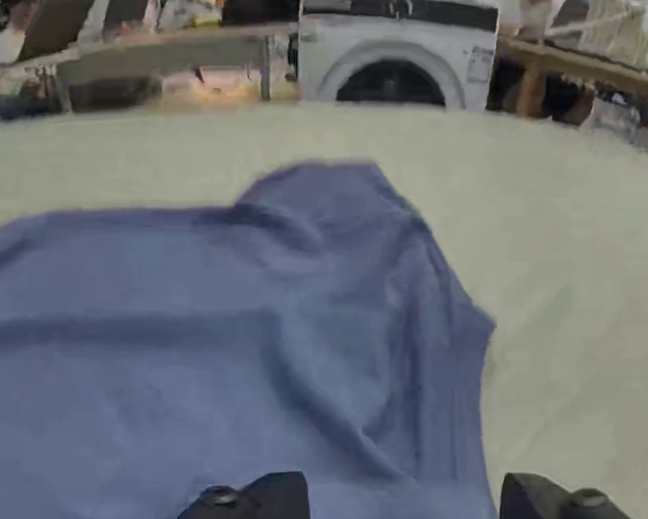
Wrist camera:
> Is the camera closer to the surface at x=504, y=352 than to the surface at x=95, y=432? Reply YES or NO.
NO.
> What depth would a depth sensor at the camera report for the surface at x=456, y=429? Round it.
22 centimeters.
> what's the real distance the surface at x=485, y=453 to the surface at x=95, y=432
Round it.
24 centimeters.
